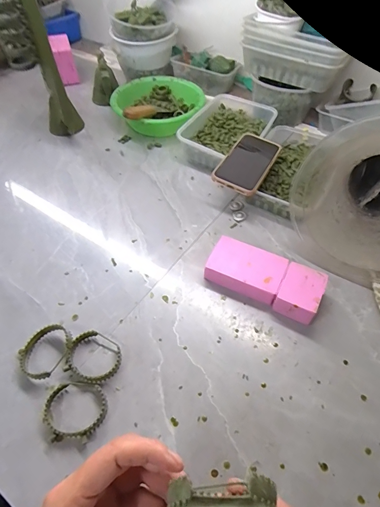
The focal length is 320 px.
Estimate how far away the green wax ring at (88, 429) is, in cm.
36.6
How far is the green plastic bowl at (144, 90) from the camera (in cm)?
72.1
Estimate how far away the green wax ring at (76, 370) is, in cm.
40.4
